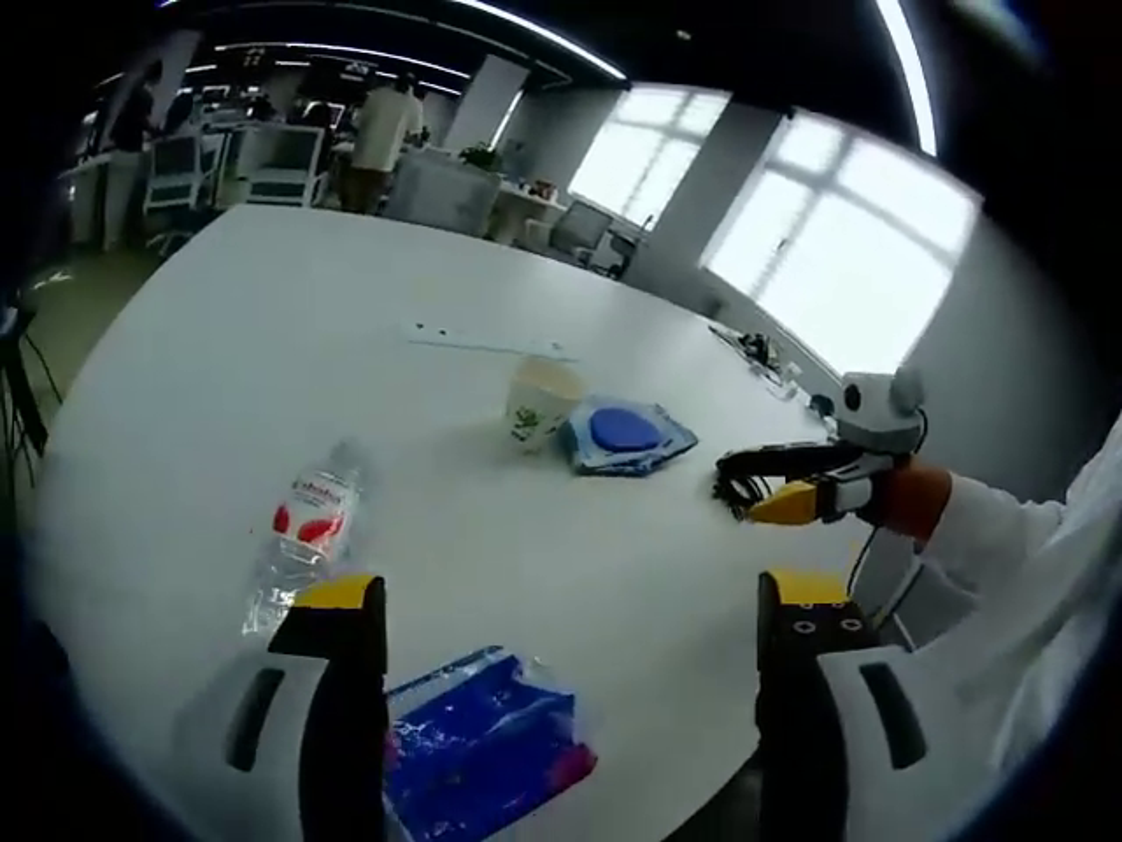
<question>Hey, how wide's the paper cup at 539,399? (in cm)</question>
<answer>6.0 centimeters</answer>
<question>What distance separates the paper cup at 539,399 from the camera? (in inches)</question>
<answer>13.1 inches</answer>
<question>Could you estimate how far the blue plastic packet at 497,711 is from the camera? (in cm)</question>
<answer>16.6 centimeters</answer>
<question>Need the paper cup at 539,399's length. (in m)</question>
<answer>0.089 meters</answer>
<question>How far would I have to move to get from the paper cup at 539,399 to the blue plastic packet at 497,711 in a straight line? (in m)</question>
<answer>0.255 meters</answer>
